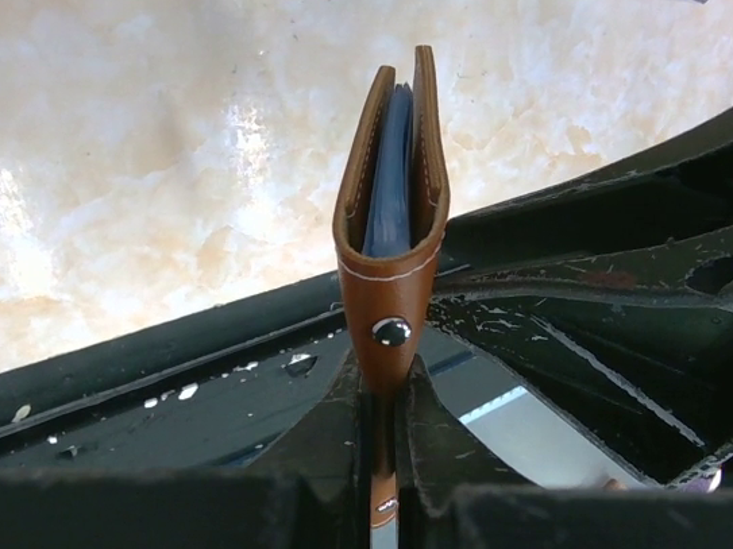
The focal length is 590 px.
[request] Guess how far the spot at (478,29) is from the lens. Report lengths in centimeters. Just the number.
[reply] 30.5
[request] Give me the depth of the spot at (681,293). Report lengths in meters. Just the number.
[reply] 0.103
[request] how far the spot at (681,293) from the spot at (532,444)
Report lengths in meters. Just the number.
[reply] 0.458
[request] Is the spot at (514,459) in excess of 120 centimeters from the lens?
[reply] No.
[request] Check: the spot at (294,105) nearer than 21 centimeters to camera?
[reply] No.
